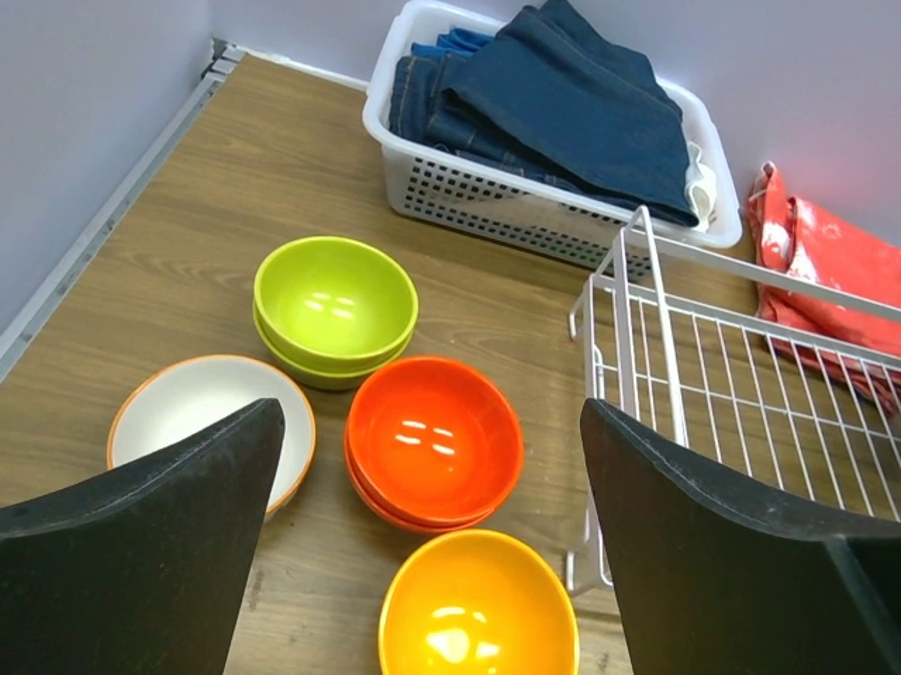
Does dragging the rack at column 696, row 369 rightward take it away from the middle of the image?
Yes
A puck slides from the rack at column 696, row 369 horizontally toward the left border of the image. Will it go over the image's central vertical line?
Yes
